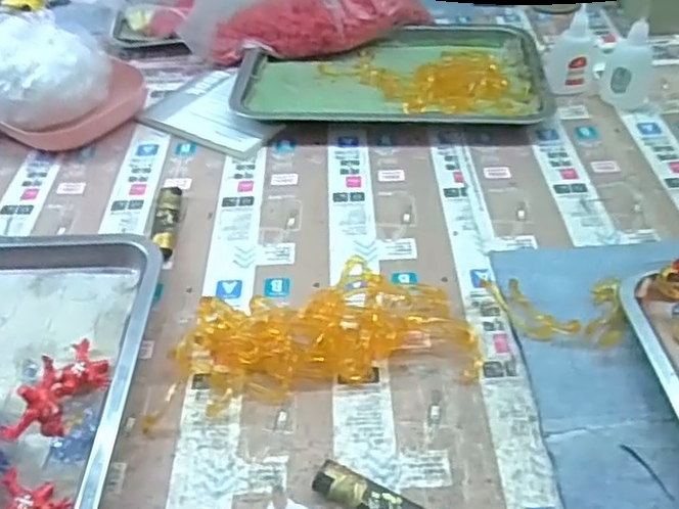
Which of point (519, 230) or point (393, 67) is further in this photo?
point (393, 67)

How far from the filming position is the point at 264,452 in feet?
1.343

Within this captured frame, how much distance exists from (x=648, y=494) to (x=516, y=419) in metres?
0.080

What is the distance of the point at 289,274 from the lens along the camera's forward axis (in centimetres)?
51.8

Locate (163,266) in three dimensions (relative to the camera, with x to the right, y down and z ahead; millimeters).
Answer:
(-132, 9, 512)

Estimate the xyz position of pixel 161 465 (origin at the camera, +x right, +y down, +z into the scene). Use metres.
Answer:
(-0.105, 0.124, 0.404)

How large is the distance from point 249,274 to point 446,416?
186 mm

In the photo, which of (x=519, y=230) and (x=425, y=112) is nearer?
(x=519, y=230)

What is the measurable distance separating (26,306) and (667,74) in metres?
0.644

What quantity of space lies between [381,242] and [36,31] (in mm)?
379

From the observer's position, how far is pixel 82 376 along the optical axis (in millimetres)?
436

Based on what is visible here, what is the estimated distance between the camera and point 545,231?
21.30 inches

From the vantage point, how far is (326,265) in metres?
0.523

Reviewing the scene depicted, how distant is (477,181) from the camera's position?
0.591m

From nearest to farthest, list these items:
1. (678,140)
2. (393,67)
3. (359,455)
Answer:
(359,455) → (678,140) → (393,67)

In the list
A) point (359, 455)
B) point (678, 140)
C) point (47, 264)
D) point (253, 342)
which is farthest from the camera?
point (678, 140)

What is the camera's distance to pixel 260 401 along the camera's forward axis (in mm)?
435

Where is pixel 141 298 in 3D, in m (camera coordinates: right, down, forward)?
(-0.137, 0.031, 0.476)

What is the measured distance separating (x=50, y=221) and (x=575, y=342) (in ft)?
1.392

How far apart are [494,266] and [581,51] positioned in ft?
0.918

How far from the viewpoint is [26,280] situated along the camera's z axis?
515 mm

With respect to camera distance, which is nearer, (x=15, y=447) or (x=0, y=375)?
(x=15, y=447)

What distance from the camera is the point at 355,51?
2.482 feet
